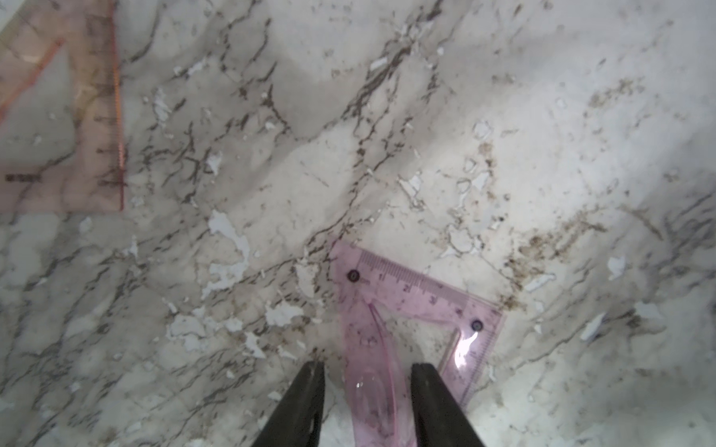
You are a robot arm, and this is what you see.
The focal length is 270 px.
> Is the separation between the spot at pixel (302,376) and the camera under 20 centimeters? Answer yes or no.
Yes.
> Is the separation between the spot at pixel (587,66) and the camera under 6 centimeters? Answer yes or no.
No.
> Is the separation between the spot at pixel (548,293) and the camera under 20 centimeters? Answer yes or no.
Yes.
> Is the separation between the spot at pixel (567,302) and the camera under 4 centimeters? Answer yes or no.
No.
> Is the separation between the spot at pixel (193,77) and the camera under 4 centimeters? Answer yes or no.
No.
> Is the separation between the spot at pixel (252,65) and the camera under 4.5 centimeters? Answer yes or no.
No.
